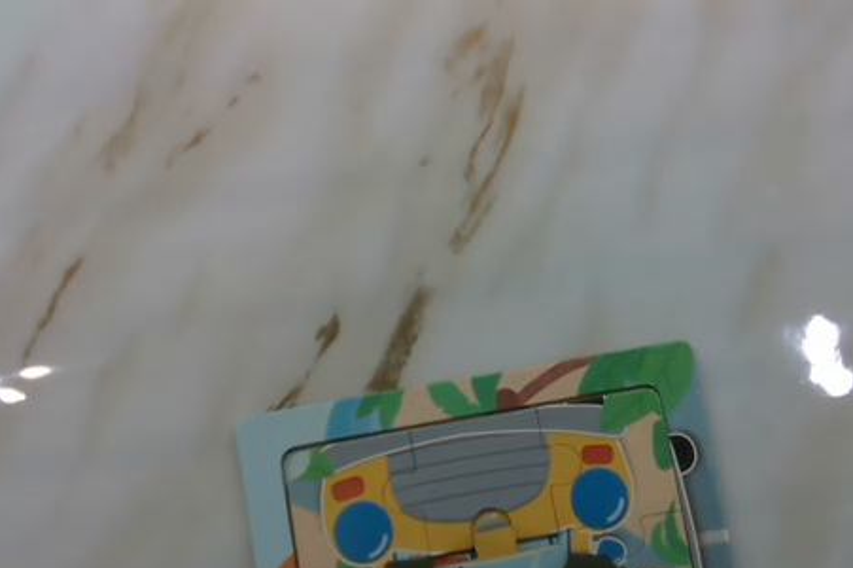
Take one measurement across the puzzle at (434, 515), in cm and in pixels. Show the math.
Actual size ≈ 14.5 cm
Opposite edges: (253, 544), (711, 472)
Size in pixels = sqrt((711 - 253)^2 + (544 - 472)^2) = 464 px
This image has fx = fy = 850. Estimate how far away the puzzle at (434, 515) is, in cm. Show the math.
Distance = focal length * actual size / size in pixels = 850 * 14.5 / 464 = 26.6 cm
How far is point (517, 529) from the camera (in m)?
0.268
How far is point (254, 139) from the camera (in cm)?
27.9
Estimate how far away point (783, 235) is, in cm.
28.0
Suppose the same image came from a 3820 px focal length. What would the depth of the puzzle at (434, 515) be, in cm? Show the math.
Distance = focal length * actual size / size in pixels = 3820 * 14.5 / 464 = 119.4 cm
